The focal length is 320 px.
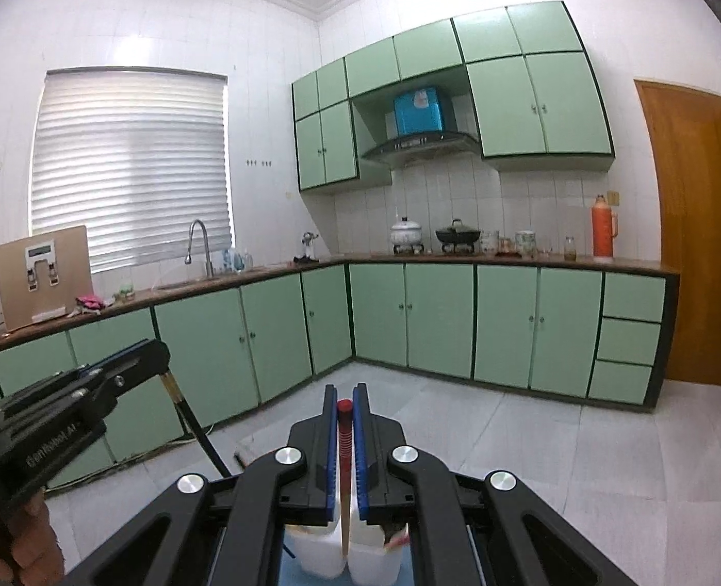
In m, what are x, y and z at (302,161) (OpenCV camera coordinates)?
(-0.467, -1.093, 2.442)

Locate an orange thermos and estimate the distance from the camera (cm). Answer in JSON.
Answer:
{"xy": [603, 227], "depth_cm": 123.2}

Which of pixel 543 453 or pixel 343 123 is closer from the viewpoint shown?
pixel 543 453

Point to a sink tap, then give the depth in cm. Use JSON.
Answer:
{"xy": [208, 260], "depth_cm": 180.7}

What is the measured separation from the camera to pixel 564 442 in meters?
1.122

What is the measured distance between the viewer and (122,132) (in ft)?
4.457

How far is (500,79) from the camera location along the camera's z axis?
4.526 feet

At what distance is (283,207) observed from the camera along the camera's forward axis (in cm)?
242.2

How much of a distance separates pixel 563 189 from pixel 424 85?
1153mm

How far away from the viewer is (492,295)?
1.633 m

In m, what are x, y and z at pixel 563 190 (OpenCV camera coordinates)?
(1.333, -0.686, 1.692)

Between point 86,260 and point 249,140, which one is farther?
point 249,140

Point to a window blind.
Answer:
[133, 162]

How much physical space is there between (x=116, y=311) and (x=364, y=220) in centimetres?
210.4

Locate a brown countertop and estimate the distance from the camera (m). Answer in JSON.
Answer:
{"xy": [499, 260], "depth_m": 1.573}

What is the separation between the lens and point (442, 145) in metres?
1.772

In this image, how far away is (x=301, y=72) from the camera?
2422mm

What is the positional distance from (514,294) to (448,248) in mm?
620

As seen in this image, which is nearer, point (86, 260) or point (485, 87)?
point (86, 260)

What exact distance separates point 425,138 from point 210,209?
1.470 metres

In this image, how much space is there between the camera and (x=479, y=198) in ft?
6.820
